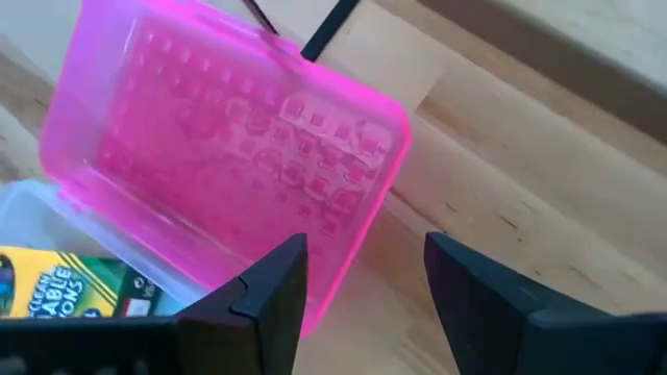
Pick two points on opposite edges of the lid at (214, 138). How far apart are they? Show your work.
Physical span ≈ 15.9 cm
Edges: (157, 253), (267, 33)
Span in the image = √((267 - 157)² + (253 - 33)²) = 246 px
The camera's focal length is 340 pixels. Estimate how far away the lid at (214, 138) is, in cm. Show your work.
Distance from the camera = focal length · physical span / span in the image = 340 · 15.9 / 246 = 22.0 cm
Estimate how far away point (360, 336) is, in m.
0.19
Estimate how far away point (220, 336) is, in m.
0.04
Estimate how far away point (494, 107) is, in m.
0.19
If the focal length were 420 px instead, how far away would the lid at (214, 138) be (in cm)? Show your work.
Distance from the camera = focal length · physical span / span in the image = 420 · 15.9 / 246 = 27.1 cm
